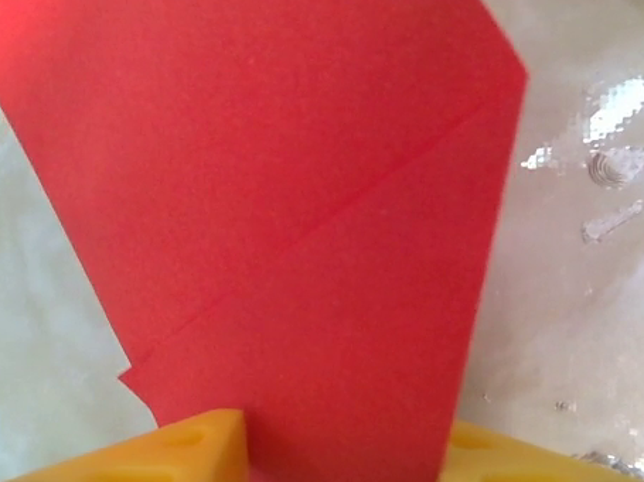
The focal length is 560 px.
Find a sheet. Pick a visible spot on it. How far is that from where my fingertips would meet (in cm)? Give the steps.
Where the fingertips would meet: at (328, 438), depth ≈ 9.4 cm
Sheet: at (292, 174), depth ≈ 10.5 cm
Forward = object depth - fingertip depth = 10.5 - 9.4 = 1.1 cm
Right of the fingertips ≈ -0.7 cm
Down from the fingertips ≈ -4.6 cm
Total distance = √(forward² + right² + down²) = √(1.1² + (-0.7)² + (-4.6)²) = 4.8 cm
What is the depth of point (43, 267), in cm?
12.9
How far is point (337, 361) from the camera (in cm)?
9.4
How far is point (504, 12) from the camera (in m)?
0.101
